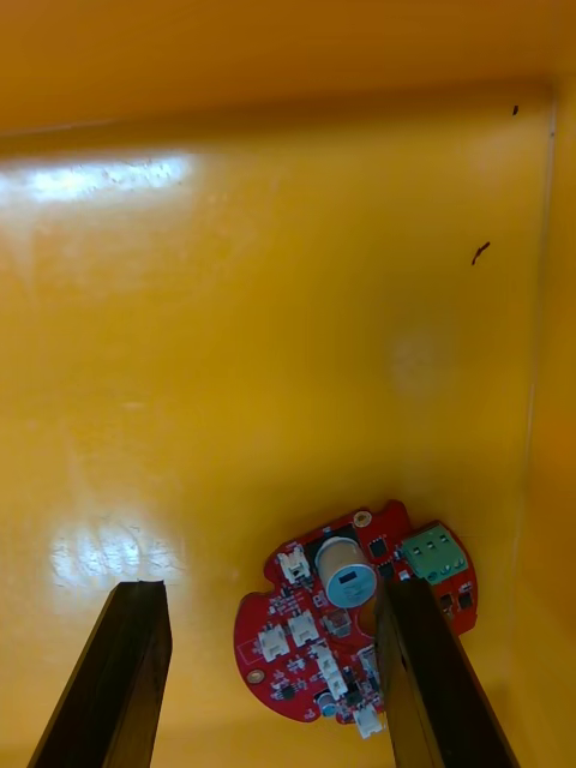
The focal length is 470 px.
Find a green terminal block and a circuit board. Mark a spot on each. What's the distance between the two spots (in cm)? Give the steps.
Green terminal block: at (435, 556), depth ≈ 15.5 cm
Circuit board: at (297, 652), depth ≈ 16.2 cm
Difference in the image plane ≈ 5.8 cm
Depth difference = 16.2 − 15.5 = 0.7 cm
Straight-line distance = √(difference in the image plane² + depth difference²) = √(5.8² + 0.7²) = 5.8 cm
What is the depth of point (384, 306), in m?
0.139
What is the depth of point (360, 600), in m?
0.141
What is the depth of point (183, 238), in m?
0.130
